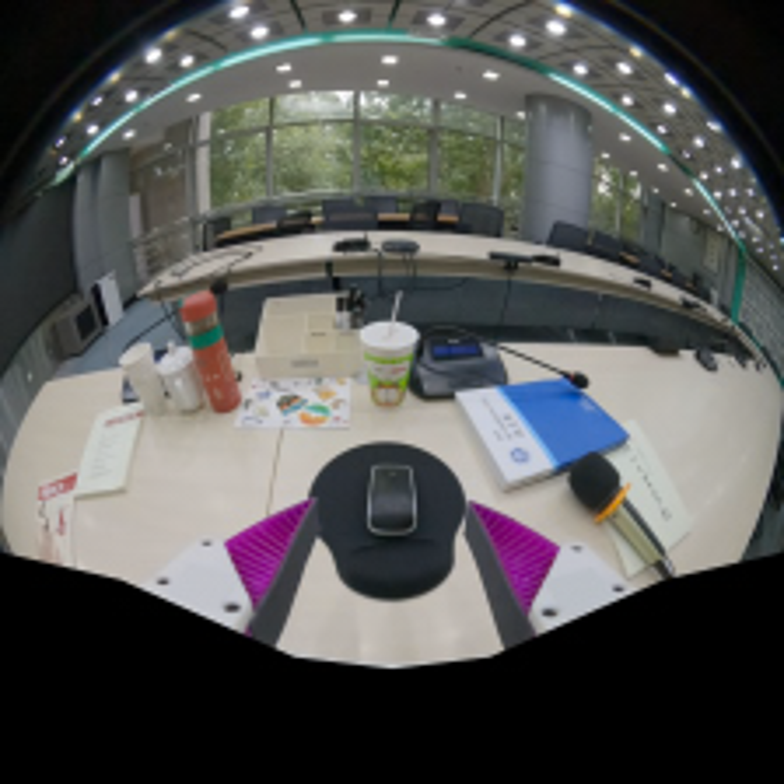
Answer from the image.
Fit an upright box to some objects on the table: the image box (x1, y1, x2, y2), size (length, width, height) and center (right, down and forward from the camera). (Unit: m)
- black mouse pad: [312, 441, 466, 598], [0.229, 0.193, 0.015], [0.002, 0.153, 0.375] m

